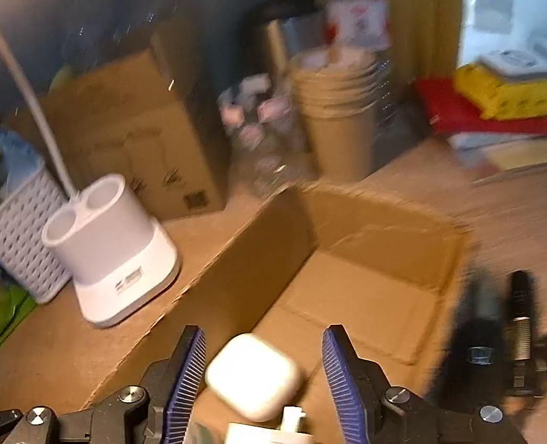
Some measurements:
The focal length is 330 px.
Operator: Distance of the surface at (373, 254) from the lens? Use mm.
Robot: Approximately 219 millimeters.
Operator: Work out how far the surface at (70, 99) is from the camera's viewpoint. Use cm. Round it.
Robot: Approximately 20 centimeters.
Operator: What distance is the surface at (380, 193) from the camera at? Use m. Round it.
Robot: Approximately 0.29 meters.
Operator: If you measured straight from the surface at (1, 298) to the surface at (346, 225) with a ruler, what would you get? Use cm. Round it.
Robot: Approximately 35 centimeters.
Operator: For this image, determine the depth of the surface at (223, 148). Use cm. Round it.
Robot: Approximately 34 centimeters.
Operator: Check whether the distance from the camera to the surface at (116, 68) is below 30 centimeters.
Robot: Yes.
